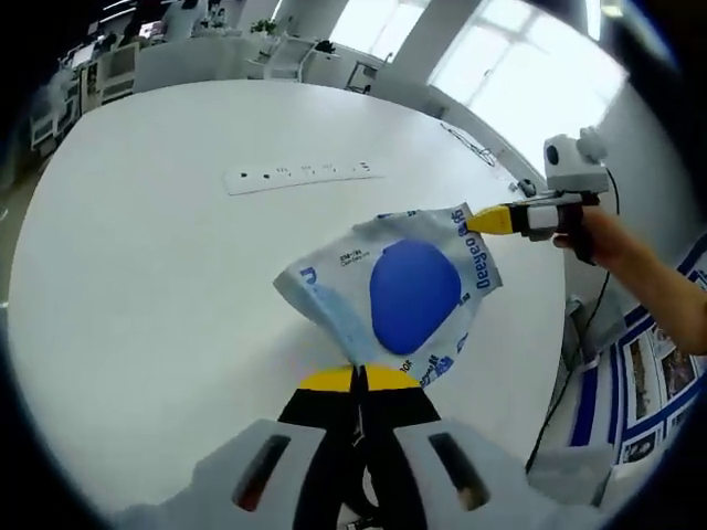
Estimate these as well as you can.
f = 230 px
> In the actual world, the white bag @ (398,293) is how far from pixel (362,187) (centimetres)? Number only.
26.5
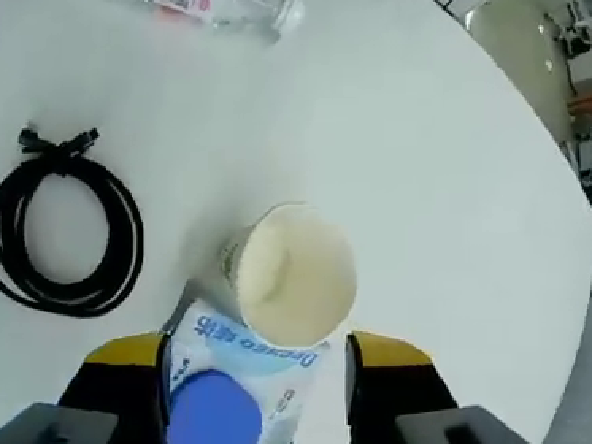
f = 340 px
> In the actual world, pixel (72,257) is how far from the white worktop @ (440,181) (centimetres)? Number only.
33.5
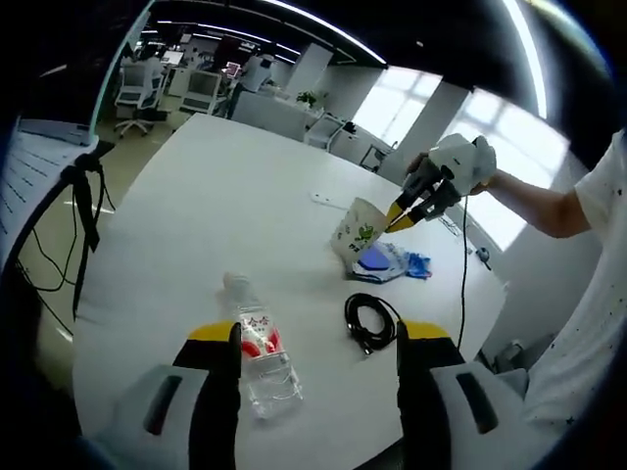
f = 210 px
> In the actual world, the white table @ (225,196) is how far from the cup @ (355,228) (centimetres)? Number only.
27.6
